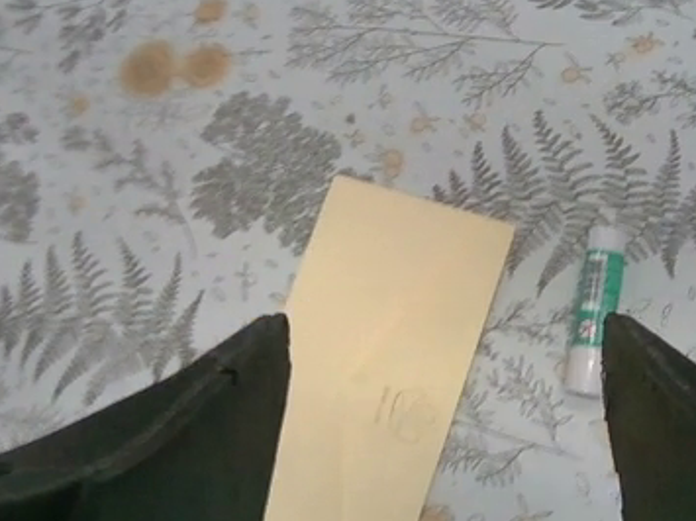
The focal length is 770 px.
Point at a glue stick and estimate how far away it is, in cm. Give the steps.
Pixel: (604, 243)
Edge pixels: (578, 394), (612, 223)
Apparent size = √((612 − 578)² + (394 − 223)²) = 174 px
Physical size ≈ 8.4 cm
Distance from the camera = focal length × physical size ÷ apparent size = 770 × 8.4 ÷ 174 = 37.2 cm
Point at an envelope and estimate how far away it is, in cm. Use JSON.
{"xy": [400, 271], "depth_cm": 41.5}
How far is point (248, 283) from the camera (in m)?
0.43
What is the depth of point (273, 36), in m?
0.47
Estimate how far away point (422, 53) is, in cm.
44.6
